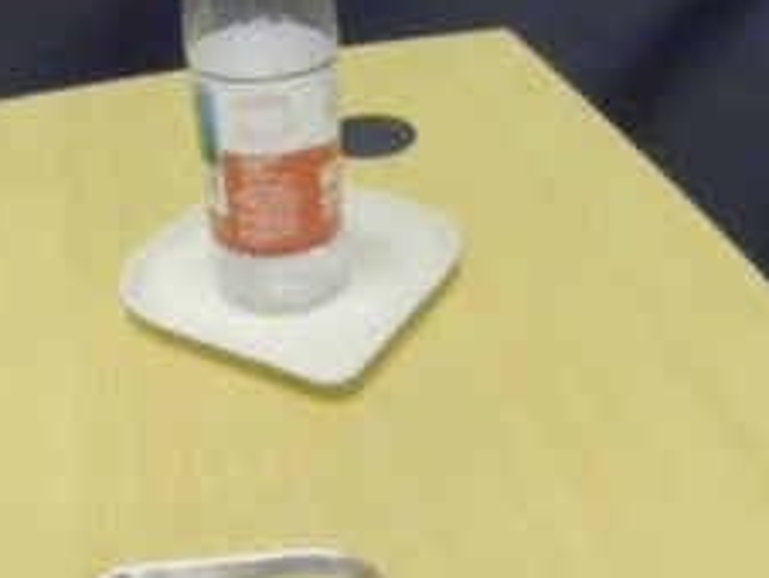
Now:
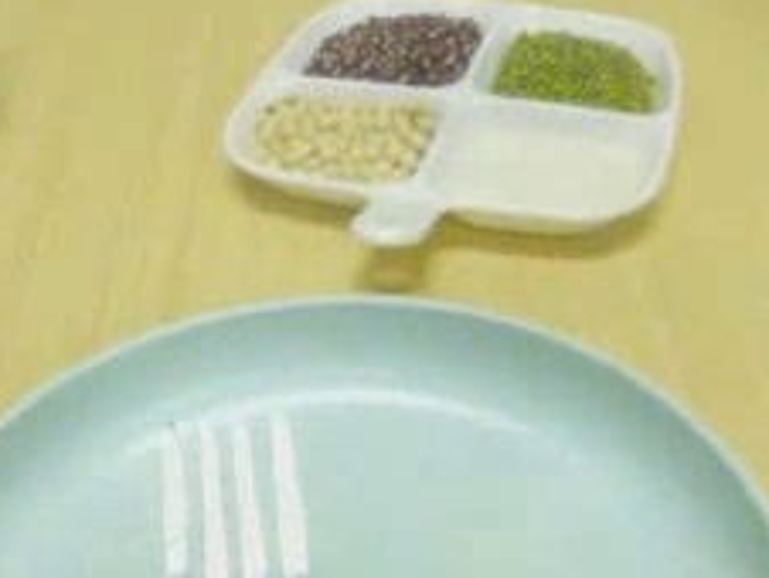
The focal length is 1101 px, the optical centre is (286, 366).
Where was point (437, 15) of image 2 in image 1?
out of view
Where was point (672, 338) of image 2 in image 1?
out of view
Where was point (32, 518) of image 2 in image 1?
out of view
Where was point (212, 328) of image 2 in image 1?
out of view
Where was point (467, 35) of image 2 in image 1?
out of view
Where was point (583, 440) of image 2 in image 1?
out of view
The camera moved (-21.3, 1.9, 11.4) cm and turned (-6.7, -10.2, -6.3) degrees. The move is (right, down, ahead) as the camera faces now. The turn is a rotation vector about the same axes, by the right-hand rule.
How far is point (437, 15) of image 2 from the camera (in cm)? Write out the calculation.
Match in image 1: out of view, so can't triangulate
Estimated depth ≈ 46.6 cm
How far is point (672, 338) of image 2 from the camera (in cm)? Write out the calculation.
Match in image 1: out of view, so can't triangulate
Estimated depth ≈ 31.5 cm
